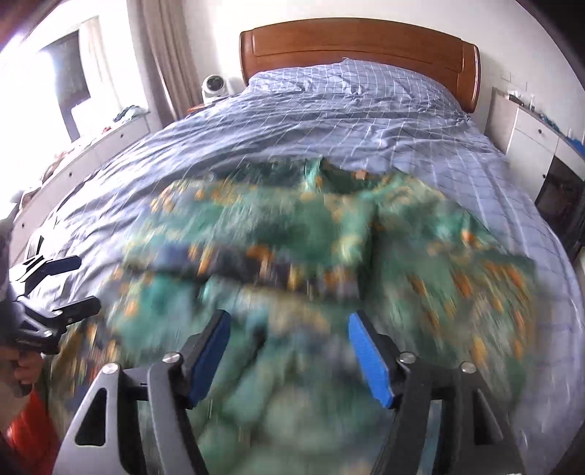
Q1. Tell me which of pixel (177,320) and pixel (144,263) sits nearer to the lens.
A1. pixel (177,320)

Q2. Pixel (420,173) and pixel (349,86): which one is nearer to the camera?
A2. pixel (420,173)

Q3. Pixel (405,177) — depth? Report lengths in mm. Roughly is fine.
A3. 307 mm

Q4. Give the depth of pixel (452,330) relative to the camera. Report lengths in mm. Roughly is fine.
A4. 149 mm

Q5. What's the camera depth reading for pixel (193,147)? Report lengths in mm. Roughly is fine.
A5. 562 mm

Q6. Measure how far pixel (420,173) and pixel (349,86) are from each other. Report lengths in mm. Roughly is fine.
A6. 964 mm

